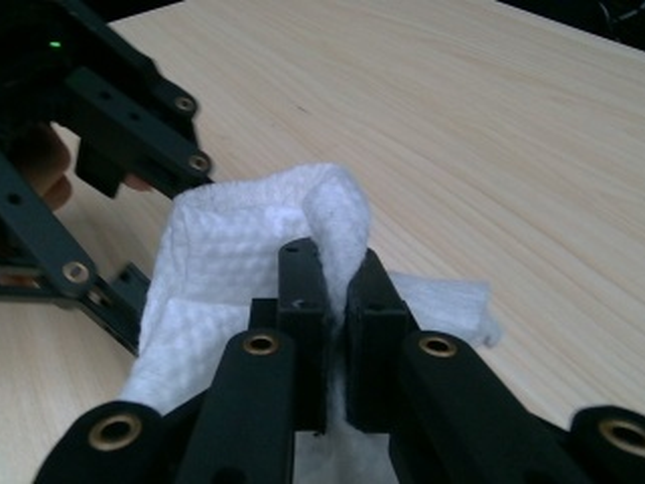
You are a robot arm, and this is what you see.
The direct distance between the wipe at <244, 251> and the point at <416, 81> works out to 26.9 cm.
The direct distance between the point at <111, 339> and the point at <275, 359> works out to 14.4 cm.
The direct distance between the point at <311, 107> and the point at <281, 101> works out to 2.2 cm.
The direct distance between the point at <103, 136> and the point at <525, 103> works out to 27.7 cm.
The camera's distance to the point at <281, 101> is greater than its distance to the wipe at <244, 251> by 20.5 cm.
The depth of the point at <111, 339> is 17.8 cm.
Between the point at <103, 136> and the point at <311, 107>, the object deeper in the scene is the point at <311, 107>.
